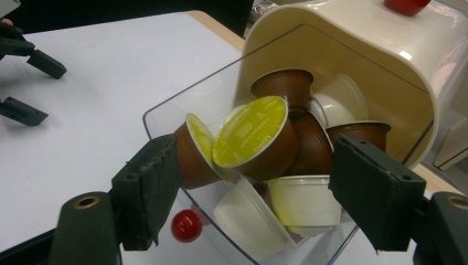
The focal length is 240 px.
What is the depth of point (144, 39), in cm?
45.9
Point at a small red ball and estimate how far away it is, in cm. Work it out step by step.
Position in the image: (185, 226)
Opposite edges: (187, 210), (187, 242)
Size in pixels = 242 − 210 = 32 px
Actual size ≈ 1.7 cm
Depth = focal length × actual size ÷ size in pixels = 240 × 1.7 ÷ 32 = 12.8 cm
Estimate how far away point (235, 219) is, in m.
0.130
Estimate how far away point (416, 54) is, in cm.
12.2
